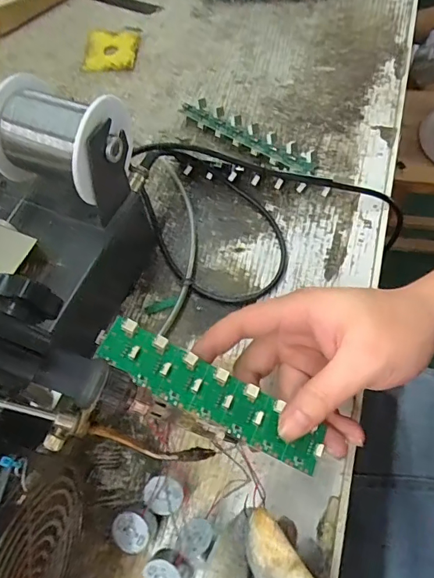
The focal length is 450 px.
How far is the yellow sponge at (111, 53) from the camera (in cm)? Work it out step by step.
Endpoints: (85, 51), (138, 51)
Actual span ≈ 5.7 cm
Span in pixels = 138 - 85 = 53 px
Distance from the camera = focal length · actual span / span in pixels = 450 · 5.7 / 53 = 48.4 cm
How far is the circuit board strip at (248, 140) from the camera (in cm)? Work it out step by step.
Endpoints: (182, 105), (315, 170)
Actual span ≈ 13.5 cm
Span in pixels = √((315 - 182)² + (170 - 105)²) = 148 px
Distance from the camera = focal length · actual span / span in pixels = 450 · 13.5 / 148 = 41.0 cm
